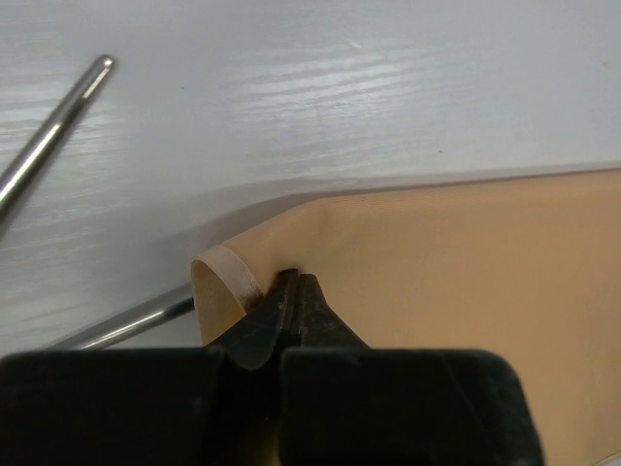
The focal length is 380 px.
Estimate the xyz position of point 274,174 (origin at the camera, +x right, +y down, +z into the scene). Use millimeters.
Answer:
(-14, -23, 135)

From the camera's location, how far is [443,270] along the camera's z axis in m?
0.17

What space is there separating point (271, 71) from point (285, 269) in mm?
68

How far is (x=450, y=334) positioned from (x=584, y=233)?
0.09 meters

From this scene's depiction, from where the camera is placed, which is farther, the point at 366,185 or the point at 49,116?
the point at 366,185

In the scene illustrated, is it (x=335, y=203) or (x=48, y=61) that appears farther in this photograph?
(x=335, y=203)

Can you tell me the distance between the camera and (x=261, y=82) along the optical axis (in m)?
0.12

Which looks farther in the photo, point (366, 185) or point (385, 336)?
point (385, 336)

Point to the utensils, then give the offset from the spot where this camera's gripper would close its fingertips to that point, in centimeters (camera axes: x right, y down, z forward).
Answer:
(53, 136), offset (-6.9, -4.6, -4.1)

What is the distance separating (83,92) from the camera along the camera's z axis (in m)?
0.11

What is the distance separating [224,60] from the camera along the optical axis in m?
0.12

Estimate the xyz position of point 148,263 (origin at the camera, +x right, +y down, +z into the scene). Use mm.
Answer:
(-56, 9, 129)

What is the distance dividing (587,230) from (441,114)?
0.12 metres

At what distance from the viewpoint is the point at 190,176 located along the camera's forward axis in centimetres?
12.5

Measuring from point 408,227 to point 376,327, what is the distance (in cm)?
4.7

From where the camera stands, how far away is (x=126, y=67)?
109mm

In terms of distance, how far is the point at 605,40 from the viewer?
0.17 metres

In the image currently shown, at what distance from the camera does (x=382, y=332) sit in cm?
17.2
